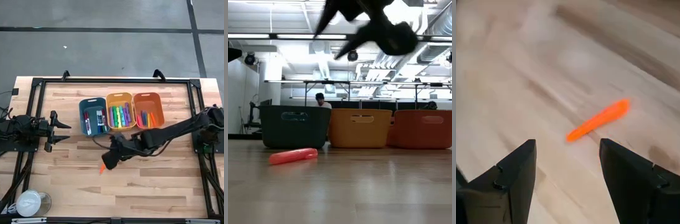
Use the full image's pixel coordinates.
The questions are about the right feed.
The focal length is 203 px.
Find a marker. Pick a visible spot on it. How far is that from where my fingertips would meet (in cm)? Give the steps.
Where the fingertips would meet: at (568, 147), depth: about 10.9 cm
Marker: at (598, 120), depth: about 23.9 cm
Ahead = object depth - fingertip depth = 23.9 - 10.9 = 13.0 cm
Right of the fingertips: about 4.9 cm
Down from the fingertips: about -0.9 cm
Straight-line distance = sqrt(ahead^2 + right^2 + down^2) = sqrt(13.0^2 + 4.9^2 + (-0.9)^2) = 13.9 cm
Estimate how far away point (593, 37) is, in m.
0.244
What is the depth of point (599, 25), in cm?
24.0
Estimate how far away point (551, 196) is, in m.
0.278
